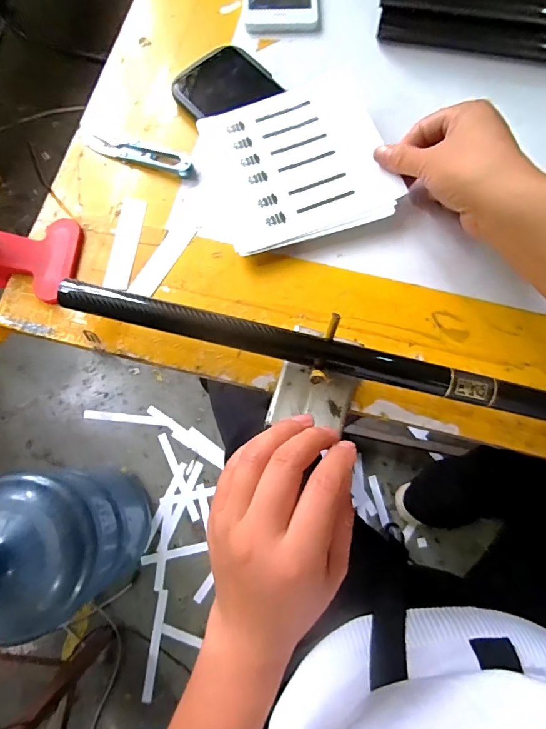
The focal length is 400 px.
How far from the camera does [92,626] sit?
0.878 m

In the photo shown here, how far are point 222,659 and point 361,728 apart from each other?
107 mm

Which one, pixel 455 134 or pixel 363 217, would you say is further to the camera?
pixel 363 217

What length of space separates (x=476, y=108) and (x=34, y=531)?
0.756 metres

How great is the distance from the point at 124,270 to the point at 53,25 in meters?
1.430

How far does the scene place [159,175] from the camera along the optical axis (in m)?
0.354

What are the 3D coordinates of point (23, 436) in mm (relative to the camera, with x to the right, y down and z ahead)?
(-637, 184, 1018)

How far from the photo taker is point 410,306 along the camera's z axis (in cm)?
32.5

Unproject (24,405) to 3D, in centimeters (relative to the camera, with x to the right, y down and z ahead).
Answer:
(-63.8, 10.5, 102.6)

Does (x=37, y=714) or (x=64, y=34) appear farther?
(x=64, y=34)

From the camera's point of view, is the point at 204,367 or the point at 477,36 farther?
the point at 477,36

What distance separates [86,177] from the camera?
35.4 cm

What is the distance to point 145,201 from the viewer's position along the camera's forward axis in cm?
34.9

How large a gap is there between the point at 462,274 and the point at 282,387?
18.1cm

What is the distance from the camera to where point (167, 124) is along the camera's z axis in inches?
14.29

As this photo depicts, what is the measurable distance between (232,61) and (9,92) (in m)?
1.253

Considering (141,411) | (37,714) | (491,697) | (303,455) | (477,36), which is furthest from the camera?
(141,411)

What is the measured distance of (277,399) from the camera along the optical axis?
0.301 meters

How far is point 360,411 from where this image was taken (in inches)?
11.92

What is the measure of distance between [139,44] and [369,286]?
32.9 cm

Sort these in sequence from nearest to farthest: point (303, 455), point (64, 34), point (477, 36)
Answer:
point (303, 455) → point (477, 36) → point (64, 34)

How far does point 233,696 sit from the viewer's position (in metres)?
0.225

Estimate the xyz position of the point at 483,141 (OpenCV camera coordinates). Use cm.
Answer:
(13.8, -14.6, 26.2)
